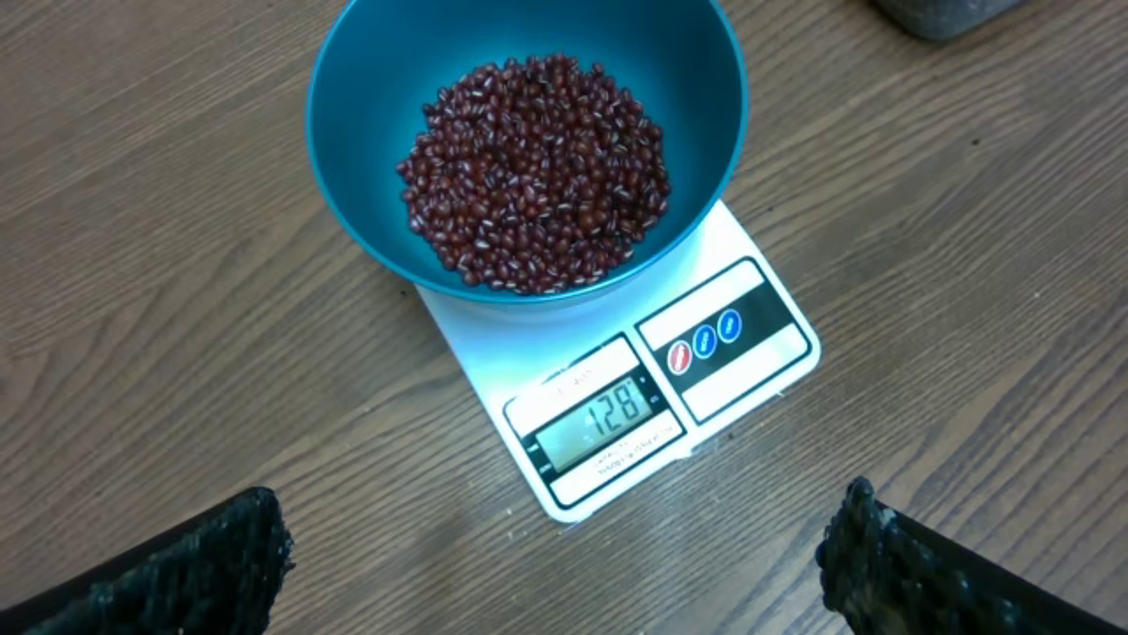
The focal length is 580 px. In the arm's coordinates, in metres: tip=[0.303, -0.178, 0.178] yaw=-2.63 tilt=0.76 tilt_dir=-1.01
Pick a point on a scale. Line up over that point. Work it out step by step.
Scale: pixel (749, 360)
Where the gripper would land: (578, 505)
Gap right in the picture ≈ 0.080 m
Gap up in the picture ≈ 0.066 m
Picture right, in the arm's axes = (cos(yaw), sin(yaw)) = (cos(-2.63), sin(-2.63)) = (-0.872, -0.490)
Picture up, in the arm's axes = (-sin(yaw), cos(yaw)) = (0.490, -0.872)
Move = gap right × picture right + gap up × picture up = 0.080 × (-0.872, -0.490) + 0.066 × (0.490, -0.872) = (-0.037, -0.097) m
New position = tip + move = (0.303, -0.178) + (-0.037, -0.097) = (0.266, -0.275) m
Distance to move = √((-0.037)² + (-0.097)²) = 0.104 m
Lined up already (within 0.02 m)? 0.104 ≥ 0.02, so no
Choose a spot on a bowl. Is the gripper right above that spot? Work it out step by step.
Bowl: pixel (353, 106)
Where the gripper would land: (578, 505)
Gap right in the picture ≈ -0.095 m
Gap up in the picture ≈ 0.159 m
Picture right, in the arm's axes = (cos(yaw), sin(yaw)) = (cos(-2.63), sin(-2.63)) = (-0.872, -0.490)
Picture up, in the arm's axes = (-sin(yaw), cos(yaw)) = (0.490, -0.872)
Move = gap right × picture right + gap up × picture up = -0.095 × (-0.872, -0.490) + 0.159 × (0.490, -0.872) = (0.161, -0.092) m
New position = tip + move = (0.303, -0.178) + (0.161, -0.092) = (0.464, -0.270) m
Distance to move = √(0.161² + (-0.092)²) = 0.185 m
Lined up (within 0.02 m)? 0.185 ≥ 0.02, so no
